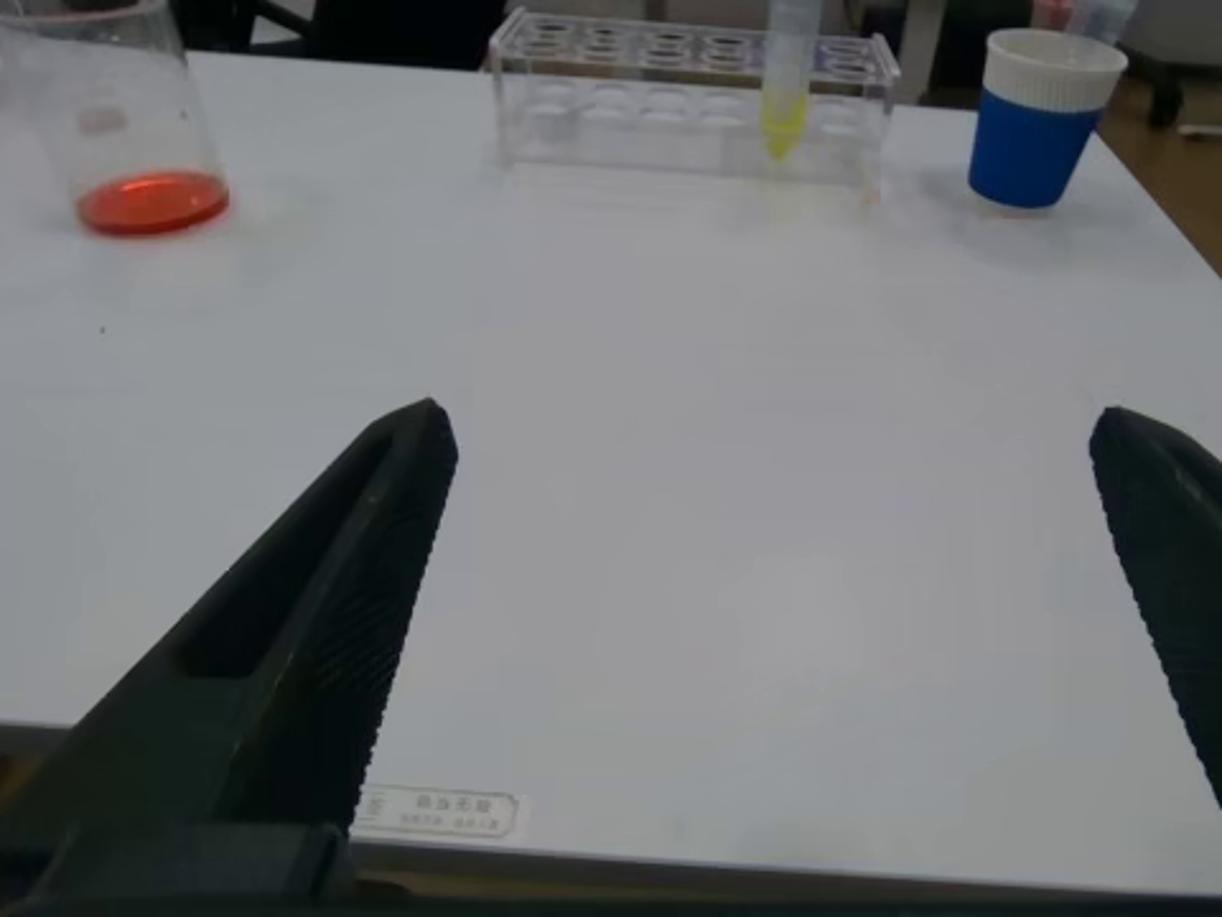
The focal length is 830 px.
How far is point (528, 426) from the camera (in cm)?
33.8
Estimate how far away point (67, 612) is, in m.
0.26
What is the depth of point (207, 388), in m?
0.34
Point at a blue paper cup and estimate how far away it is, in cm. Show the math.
Pixel: (1055, 72)
Edges: (981, 112), (1094, 128)
Apparent span = √((1094 − 981)² + (128 − 112)²) = 114 px
Real span ≈ 6.4 cm
Distance = focal length × real span ÷ apparent span = 830 × 6.4 ÷ 114 = 46.6 cm
